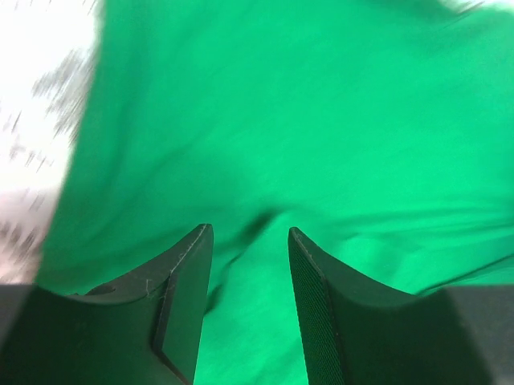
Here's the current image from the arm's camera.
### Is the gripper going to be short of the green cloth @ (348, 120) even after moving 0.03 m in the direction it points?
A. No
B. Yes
B.

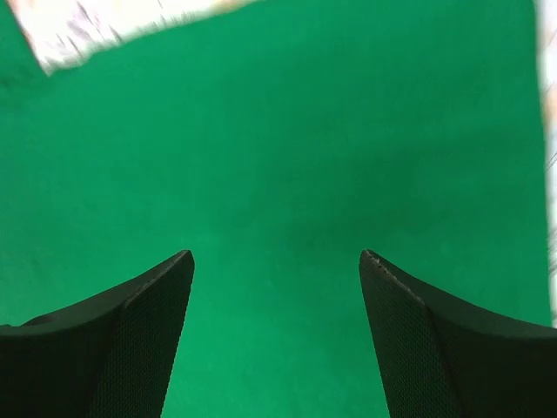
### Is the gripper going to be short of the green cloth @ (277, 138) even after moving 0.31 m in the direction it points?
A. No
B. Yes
A.

